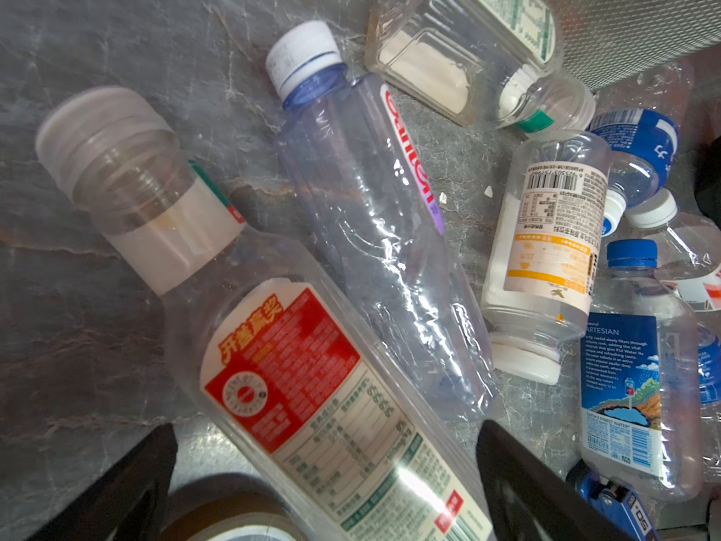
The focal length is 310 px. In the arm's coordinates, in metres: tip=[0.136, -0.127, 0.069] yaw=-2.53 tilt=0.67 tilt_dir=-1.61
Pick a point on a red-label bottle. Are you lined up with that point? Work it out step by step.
Red-label bottle: at (294, 371)
Where the gripper would land if it went straight down: (320, 439)
Gap right in the picture ≈ -0.008 m
Gap up in the picture ≈ 0.020 m
Picture right, in the arm's axes = (cos(yaw), sin(yaw)) = (cos(-2.53), sin(-2.53)) = (-0.819, -0.574)
Picture up, in the arm's axes = (-sin(yaw), cos(yaw)) = (0.574, -0.819)
Move = gap right · picture right + gap up · picture up = -0.008 · (-0.819, -0.574) + 0.020 · (0.574, -0.819) = (0.018, -0.012) m
Target = tip + move = (0.136, -0.127) + (0.018, -0.012) = (0.154, -0.139) m
Length of the move = √(0.018² + (-0.012)²) = 0.022 m
Lined up (within 0.02 m)? 0.022 ≥ 0.02, so no
